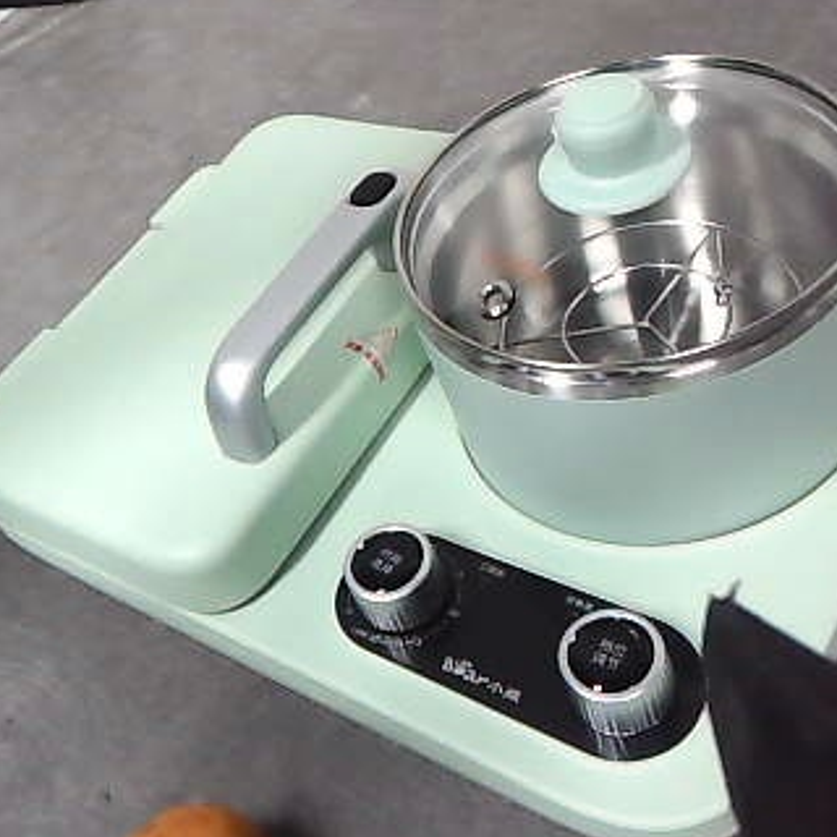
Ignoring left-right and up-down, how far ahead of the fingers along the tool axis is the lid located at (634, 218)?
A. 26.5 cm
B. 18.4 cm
A
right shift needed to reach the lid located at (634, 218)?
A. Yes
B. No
A
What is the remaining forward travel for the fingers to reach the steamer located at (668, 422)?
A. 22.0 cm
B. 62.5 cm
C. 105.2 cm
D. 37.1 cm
A
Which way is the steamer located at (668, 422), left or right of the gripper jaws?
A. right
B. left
A
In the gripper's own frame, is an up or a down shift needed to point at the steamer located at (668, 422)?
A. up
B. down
B
